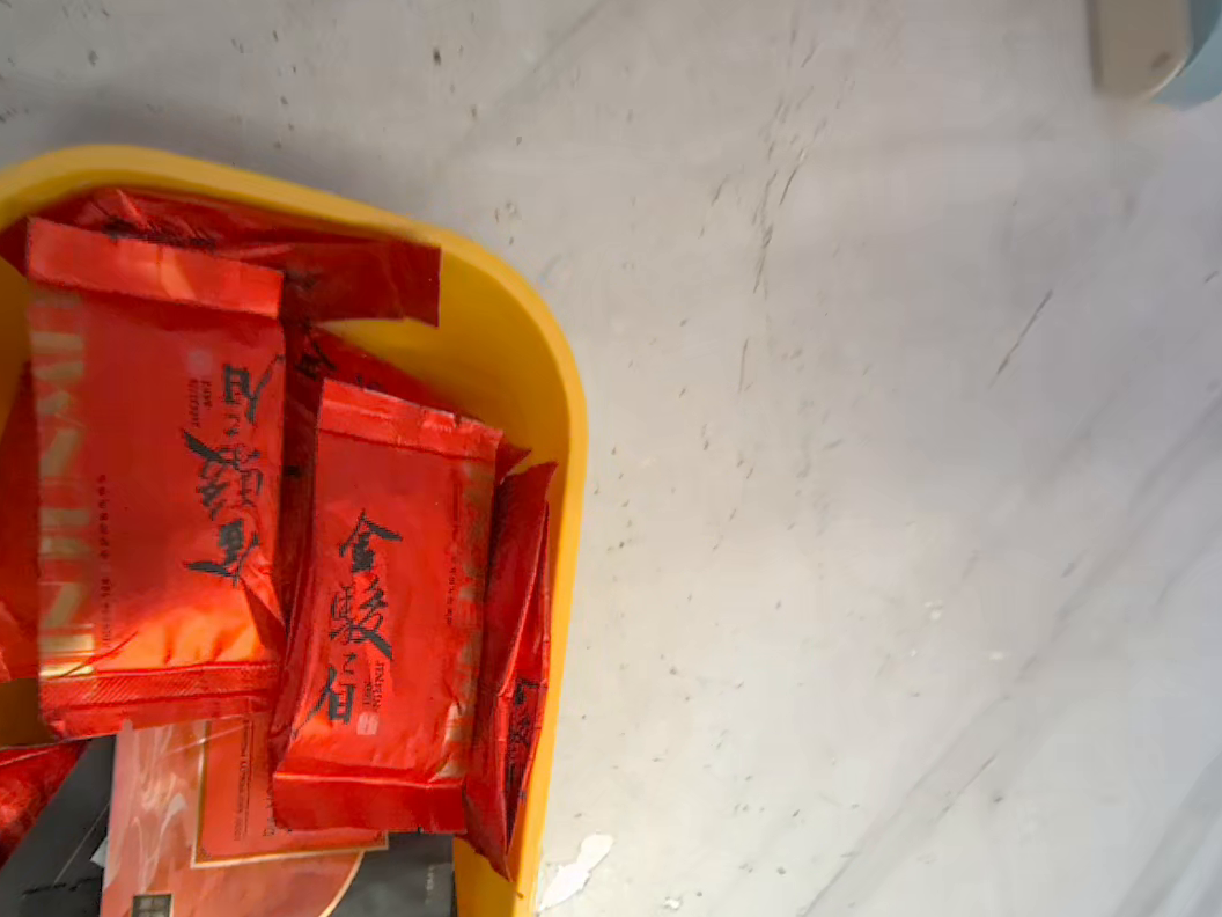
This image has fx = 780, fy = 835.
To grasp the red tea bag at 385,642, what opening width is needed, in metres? Somewhere near 0.050 m.
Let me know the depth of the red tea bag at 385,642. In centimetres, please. It's roughly 19.9 cm from the lens.
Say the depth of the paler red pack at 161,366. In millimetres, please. Estimated at 178 mm.
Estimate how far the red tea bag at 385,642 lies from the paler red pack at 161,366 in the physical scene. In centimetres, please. Somewhere around 8.0 cm.
